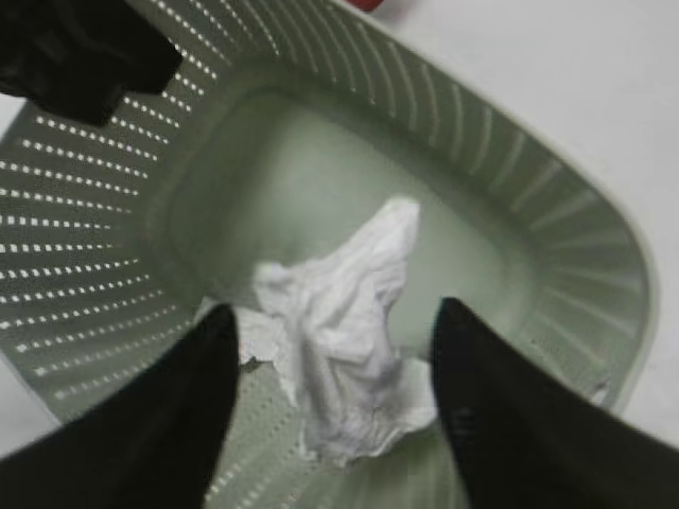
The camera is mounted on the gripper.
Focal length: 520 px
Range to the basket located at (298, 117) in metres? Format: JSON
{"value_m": 0.324}
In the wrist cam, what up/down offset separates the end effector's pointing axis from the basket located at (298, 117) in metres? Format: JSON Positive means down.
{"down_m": -0.006}
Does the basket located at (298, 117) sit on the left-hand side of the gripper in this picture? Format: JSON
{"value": true}
